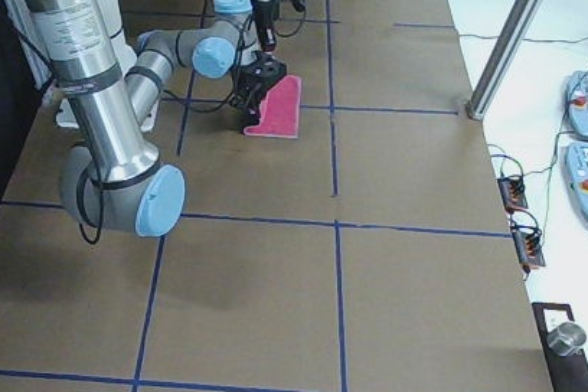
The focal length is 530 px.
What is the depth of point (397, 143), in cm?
139.3
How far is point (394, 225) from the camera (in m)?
1.238
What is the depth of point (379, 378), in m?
1.029
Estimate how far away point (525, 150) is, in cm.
151.2
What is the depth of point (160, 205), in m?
0.828
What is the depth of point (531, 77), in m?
1.702
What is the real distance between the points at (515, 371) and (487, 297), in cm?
16.0
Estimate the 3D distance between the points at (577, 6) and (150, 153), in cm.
191.0
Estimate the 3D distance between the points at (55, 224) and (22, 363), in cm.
33.9
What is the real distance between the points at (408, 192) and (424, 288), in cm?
26.6
